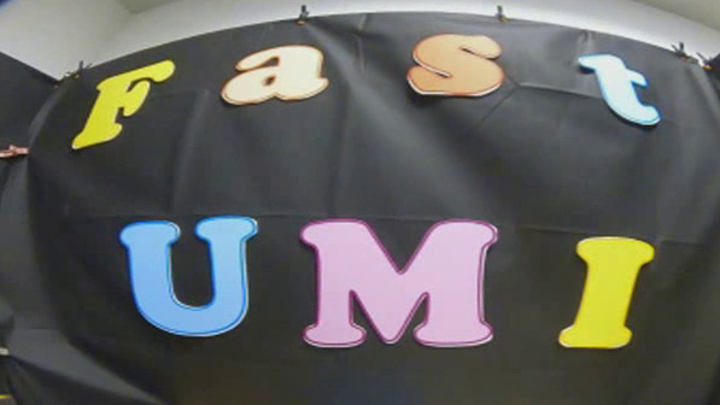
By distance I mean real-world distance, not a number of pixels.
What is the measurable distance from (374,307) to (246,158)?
1.502 ft

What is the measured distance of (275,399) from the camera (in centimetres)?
71.3

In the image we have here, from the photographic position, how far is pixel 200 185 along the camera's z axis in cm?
77.1

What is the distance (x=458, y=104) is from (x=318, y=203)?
36.4 cm

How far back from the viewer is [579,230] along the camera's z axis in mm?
643

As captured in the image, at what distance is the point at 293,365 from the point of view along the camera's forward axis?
2.347ft

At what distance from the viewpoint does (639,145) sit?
63.5 cm

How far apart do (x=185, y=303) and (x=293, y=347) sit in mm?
283

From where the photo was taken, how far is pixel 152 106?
738 millimetres

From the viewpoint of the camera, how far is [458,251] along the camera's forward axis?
67.5cm

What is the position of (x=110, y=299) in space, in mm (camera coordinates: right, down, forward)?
(-602, 199, 670)

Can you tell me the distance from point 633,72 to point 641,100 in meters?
0.101

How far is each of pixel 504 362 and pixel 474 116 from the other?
1.909ft

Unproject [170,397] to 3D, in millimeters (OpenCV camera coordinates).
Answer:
(-534, 529, 731)

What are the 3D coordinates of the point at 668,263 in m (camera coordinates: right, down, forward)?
(0.701, 0.102, 0.597)

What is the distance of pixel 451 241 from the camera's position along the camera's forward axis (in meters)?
0.678

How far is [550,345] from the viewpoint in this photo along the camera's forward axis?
0.632 m

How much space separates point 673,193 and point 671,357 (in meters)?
0.469
